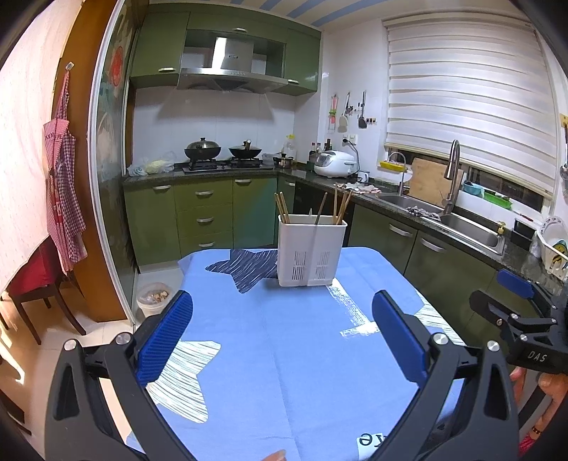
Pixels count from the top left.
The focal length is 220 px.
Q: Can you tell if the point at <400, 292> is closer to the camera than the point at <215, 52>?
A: Yes.
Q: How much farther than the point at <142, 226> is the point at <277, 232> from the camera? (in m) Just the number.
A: 0.65
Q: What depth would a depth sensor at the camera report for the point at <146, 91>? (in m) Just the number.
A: 1.42
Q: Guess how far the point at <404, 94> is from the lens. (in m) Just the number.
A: 1.25
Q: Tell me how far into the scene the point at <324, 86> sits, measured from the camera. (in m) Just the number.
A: 1.81
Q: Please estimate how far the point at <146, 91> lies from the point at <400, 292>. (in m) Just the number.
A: 2.35
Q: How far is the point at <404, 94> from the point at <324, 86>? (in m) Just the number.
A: 0.86
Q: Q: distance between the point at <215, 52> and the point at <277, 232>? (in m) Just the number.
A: 1.82
